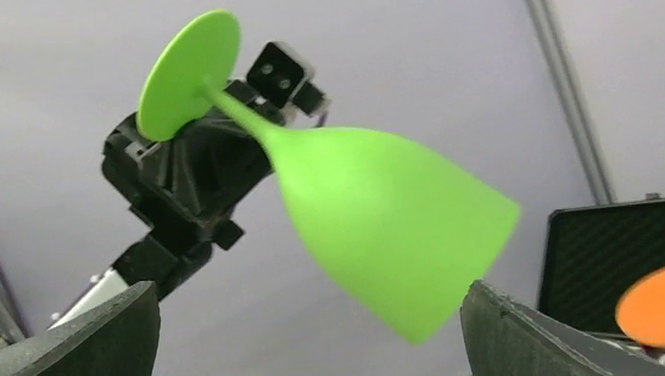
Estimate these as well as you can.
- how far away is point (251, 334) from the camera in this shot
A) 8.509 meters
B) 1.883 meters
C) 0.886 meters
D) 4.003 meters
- C
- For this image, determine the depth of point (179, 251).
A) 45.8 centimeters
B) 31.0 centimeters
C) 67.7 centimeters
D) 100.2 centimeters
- A
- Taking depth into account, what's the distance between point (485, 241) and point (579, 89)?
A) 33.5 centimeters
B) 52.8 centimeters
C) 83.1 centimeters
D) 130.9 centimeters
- C
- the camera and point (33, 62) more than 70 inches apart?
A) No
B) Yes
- A
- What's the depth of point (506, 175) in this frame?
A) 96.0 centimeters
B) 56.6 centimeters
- A
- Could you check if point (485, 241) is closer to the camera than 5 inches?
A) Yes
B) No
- B
